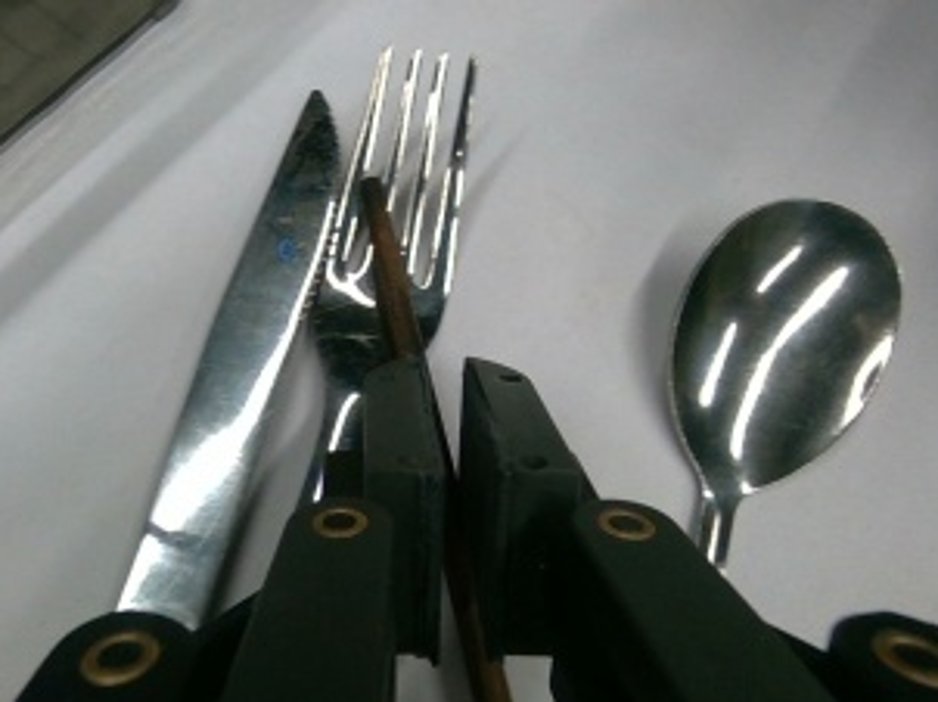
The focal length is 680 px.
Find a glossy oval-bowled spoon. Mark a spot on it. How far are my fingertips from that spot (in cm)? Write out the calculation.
Where the fingertips would meet: pixel (443, 411), depth: about 11.2 cm
Glossy oval-bowled spoon: pixel (787, 333), depth: about 10.9 cm
Ahead = object depth - fingertip depth = 10.9 - 11.2 = -0.3 cm
Right of the fingertips: about 5.6 cm
Down from the fingertips: about -1.3 cm
Distance = sqrt(ahead^2 + right^2 + down^2) = sqrt((-0.3)^2 + 5.6^2 + (-1.3)^2) = 5.8 cm
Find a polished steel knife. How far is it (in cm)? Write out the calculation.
Location: (237, 386)
Opposite edges: (207, 346), (281, 370)
Apparent size = sqrt((281 - 207)^2 + (370 - 346)^2) = 78 px
True size: about 1.3 cm
Distance = focal length * true size / apparent size = 680 * 1.3 / 78 = 11.3 cm
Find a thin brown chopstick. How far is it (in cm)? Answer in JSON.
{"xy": [392, 281], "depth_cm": 12.1}
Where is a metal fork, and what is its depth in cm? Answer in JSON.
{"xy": [430, 305], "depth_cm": 12.3}
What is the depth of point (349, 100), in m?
0.145
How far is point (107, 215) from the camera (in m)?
0.131
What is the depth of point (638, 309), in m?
0.126
